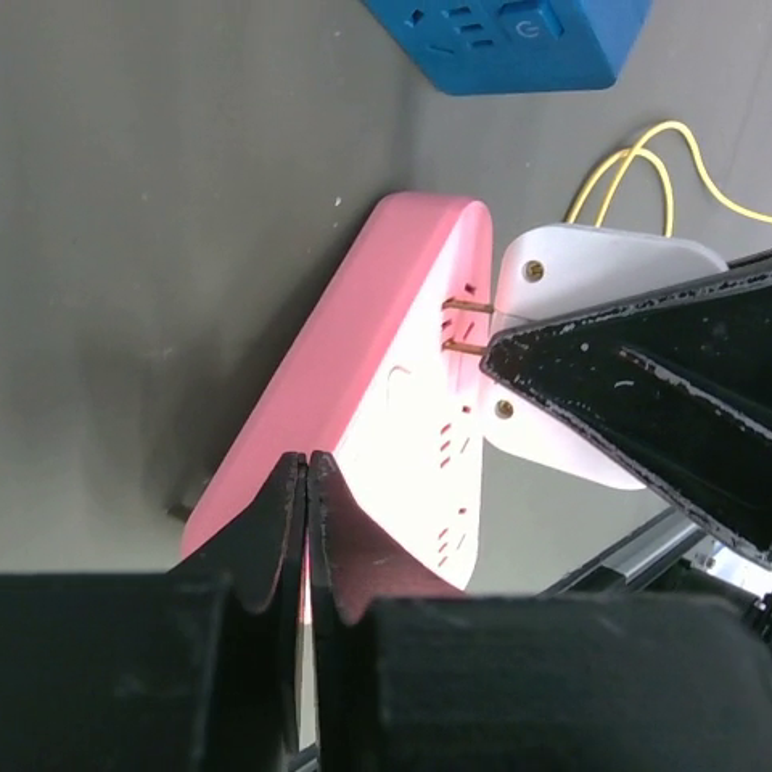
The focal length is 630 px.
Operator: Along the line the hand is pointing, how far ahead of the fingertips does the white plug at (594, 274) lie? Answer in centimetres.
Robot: Something like 4.2 cm.
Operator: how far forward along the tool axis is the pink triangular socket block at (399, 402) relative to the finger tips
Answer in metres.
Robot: Looks like 0.025 m.
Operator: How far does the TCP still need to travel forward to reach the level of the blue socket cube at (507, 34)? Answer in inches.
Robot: The blue socket cube at (507, 34): 3.5 in.
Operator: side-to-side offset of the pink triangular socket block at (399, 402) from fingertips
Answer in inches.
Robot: About 1.0 in right, I think.
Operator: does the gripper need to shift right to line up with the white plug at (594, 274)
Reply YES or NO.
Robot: YES
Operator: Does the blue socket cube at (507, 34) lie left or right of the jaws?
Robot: From what I can see, right.
